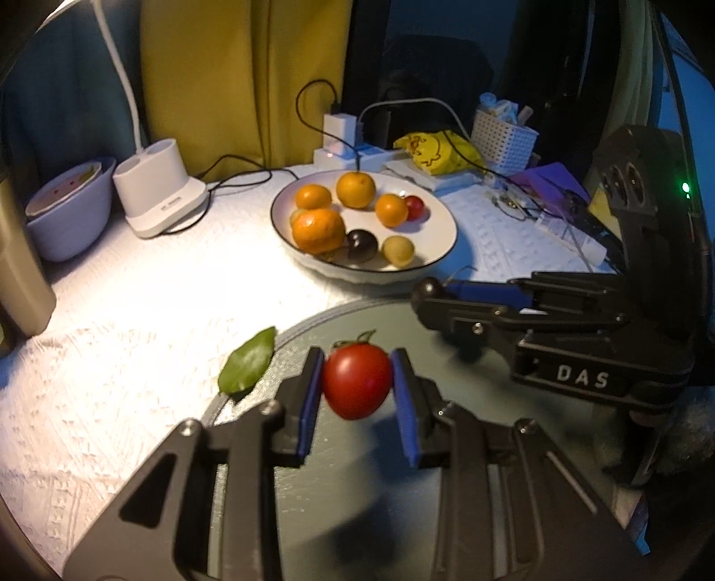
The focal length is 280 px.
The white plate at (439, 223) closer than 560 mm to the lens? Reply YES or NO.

YES

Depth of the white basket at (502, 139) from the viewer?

37.5 cm

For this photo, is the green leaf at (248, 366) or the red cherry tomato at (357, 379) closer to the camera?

The red cherry tomato

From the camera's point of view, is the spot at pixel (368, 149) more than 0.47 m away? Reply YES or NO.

NO

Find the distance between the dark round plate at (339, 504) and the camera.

10.9 cm

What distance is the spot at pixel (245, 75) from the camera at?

22.9 cm

